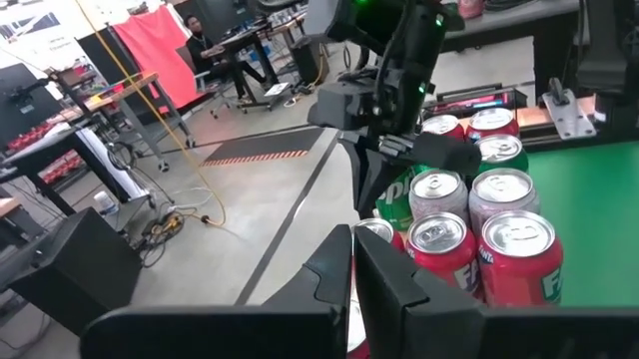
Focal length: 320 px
**Question:** Range to point (410, 49) in meters? Tell me briefly.
**Answer:** About 0.28 m.

**Question:** Q: distance between point (254, 88) and point (68, 286) in meters? Tell me briefly.
**Answer:** approx 3.60 m

**Question:** What's the extra depth of point (292, 108) beyond point (468, 167) in meters? Tell me briefly.
**Answer:** Depth difference is 3.65 m.

**Question:** depth from camera for point (222, 41)
(in meters) Tell me briefly.
**Answer:** 3.85 m, roughly.

**Question:** From where this photo was taken, how far away is point (409, 127) in meters? Tell me briefly.
**Answer:** Point (409, 127) sits about 0.31 m away.

**Question:** Would you say point (68, 286) sits under 1 m away from the camera?
**Answer:** No

**Question:** Could you estimate how far point (254, 88) is from the camera in meters? Tell me briefly.
**Answer:** Estimated at 4.73 m.

